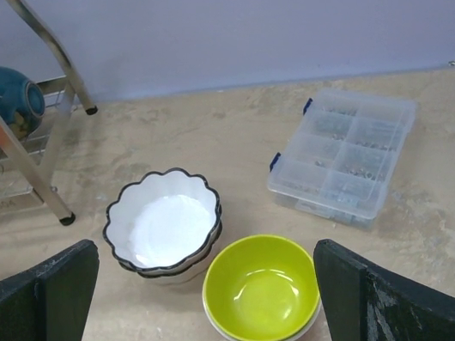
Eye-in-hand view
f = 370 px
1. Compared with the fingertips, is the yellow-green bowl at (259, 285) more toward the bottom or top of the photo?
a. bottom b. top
a.
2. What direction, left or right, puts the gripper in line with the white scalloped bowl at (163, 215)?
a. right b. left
b.
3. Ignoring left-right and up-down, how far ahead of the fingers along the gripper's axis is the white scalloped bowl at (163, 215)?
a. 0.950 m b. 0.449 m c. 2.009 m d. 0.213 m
d.
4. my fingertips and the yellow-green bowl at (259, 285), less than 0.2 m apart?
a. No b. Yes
a.
